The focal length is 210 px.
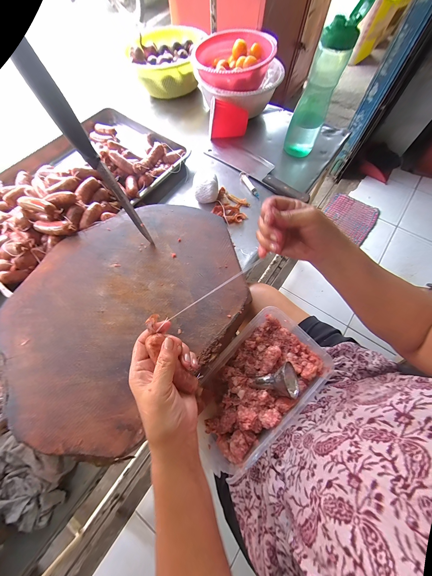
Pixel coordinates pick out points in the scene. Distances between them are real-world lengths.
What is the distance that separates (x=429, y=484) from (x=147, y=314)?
359 millimetres

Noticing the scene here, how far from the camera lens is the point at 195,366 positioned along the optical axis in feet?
0.873

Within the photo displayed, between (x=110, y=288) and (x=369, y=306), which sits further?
(x=110, y=288)

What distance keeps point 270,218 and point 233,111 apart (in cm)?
55.3

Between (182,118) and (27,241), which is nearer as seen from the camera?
(27,241)

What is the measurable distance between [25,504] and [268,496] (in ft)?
1.228

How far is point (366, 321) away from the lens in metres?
0.349

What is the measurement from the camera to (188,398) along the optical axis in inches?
10.00

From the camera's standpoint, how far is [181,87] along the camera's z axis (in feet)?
2.319

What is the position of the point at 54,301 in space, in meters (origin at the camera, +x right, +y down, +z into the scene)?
(-0.288, 0.025, 0.368)

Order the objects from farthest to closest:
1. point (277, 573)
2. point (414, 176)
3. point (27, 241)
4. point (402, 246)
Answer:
point (414, 176), point (402, 246), point (27, 241), point (277, 573)

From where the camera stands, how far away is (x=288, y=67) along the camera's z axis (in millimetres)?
1510

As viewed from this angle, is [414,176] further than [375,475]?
Yes

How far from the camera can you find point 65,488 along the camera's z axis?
0.337 meters

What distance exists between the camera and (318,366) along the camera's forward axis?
14.26 inches

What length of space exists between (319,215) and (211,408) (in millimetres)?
370

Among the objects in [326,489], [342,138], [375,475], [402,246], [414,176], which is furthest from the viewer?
[414,176]

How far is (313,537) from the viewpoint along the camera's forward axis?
19.3 centimetres

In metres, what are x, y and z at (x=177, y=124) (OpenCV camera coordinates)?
(-0.157, -0.664, 0.842)

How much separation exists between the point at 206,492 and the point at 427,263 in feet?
5.592

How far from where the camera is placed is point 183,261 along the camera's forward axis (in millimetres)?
396

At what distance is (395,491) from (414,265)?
157.0 cm

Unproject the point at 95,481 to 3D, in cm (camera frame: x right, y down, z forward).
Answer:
(-20.7, 33.2, 35.5)
